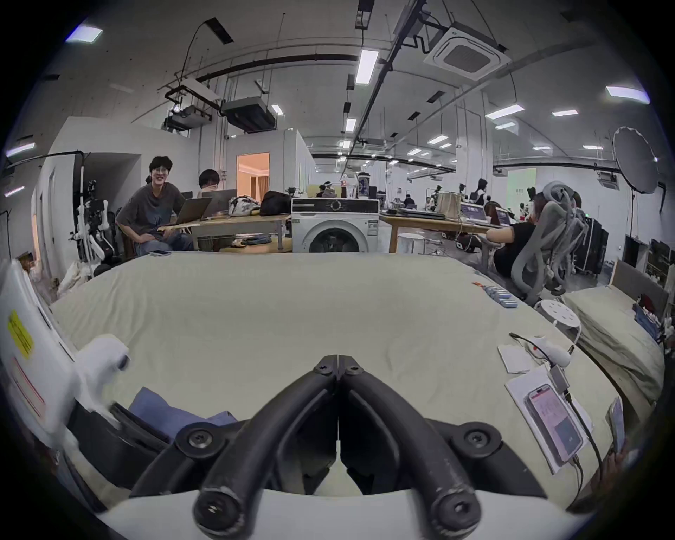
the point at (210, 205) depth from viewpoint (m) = 1.365
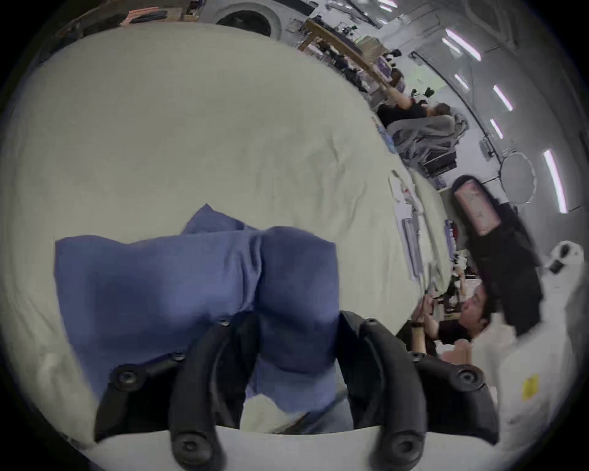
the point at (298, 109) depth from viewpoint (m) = 0.296
